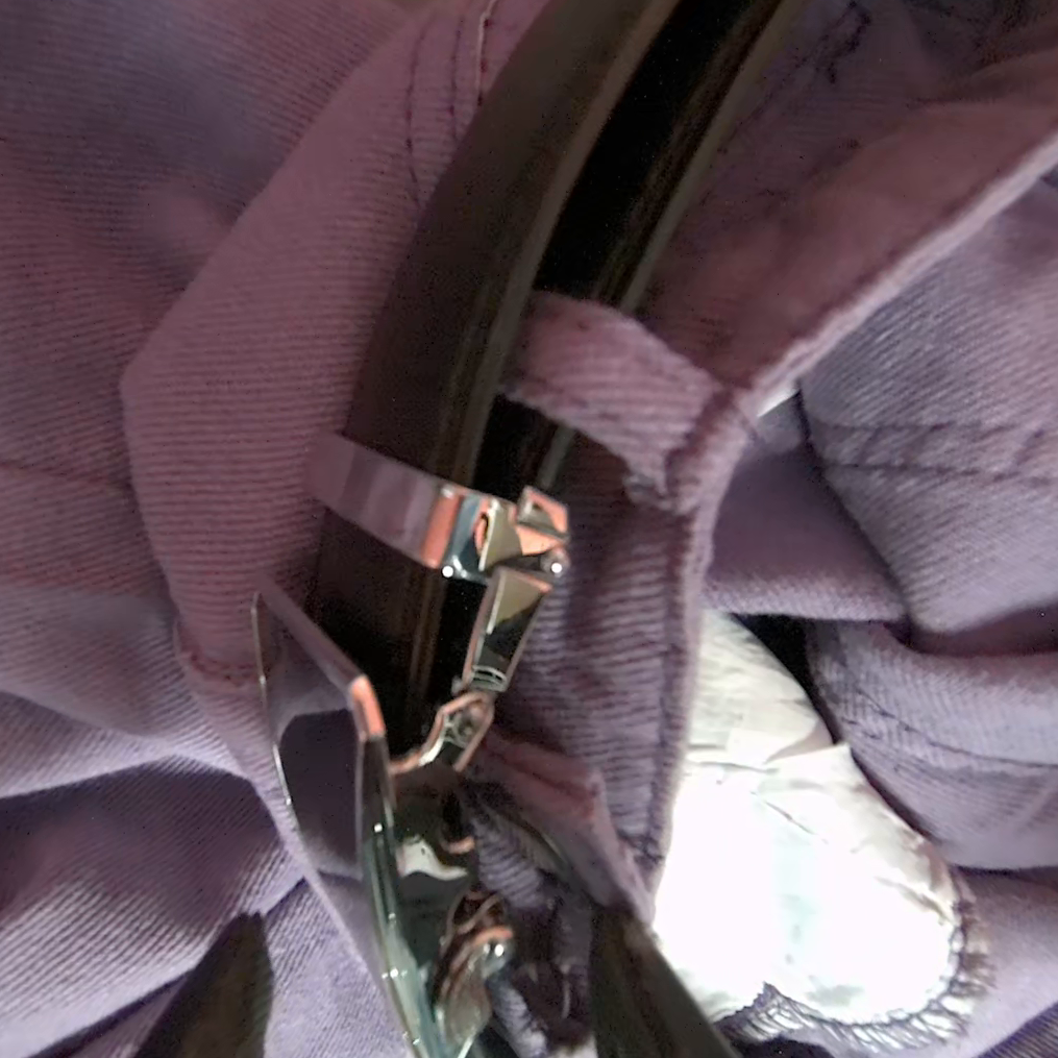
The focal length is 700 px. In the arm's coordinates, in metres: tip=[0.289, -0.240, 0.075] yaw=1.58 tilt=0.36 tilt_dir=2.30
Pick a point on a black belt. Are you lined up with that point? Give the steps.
Black belt: pixel (600, 123)
Going straight down, the gripper lands at: (432, 946)
Gap right in the image ~ 0.016 m
Gap up in the image ~ 0.095 m
Image right, in the arm's axes = (cos(yaw), sin(yaw)) = (cos(1.58), sin(1.58)) = (-0.009, 1.000)
Image up, in the arm's axes = (-sin(yaw), cos(yaw)) = (-1.000, -0.009)
Move = gap right * image right + gap up * image up = 0.016 * (-0.009, 1.000) + 0.095 * (-1.000, -0.009) = (-0.095, 0.015) m
Goal = tip + move = (0.289, -0.240) + (-0.095, 0.015) = (0.194, -0.225) m
Length of the move = sqrt((-0.095)**2 + 0.015**2) = 0.096 m
Lined up (within 0.02 m)? 0.096 >= 0.02, so no
